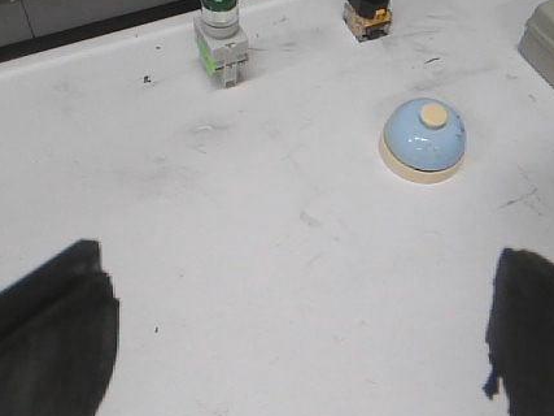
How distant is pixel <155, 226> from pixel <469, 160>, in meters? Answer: Close to 0.233 m.
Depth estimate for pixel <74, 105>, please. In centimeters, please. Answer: About 47.9 cm from the camera.
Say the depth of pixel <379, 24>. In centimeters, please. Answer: Its depth is about 51.8 cm.
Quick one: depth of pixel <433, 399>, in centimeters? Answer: Maybe 37.8 cm.
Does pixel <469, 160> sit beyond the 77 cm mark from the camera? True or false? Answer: False
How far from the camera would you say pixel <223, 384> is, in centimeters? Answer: I'd estimate 37.9 cm.
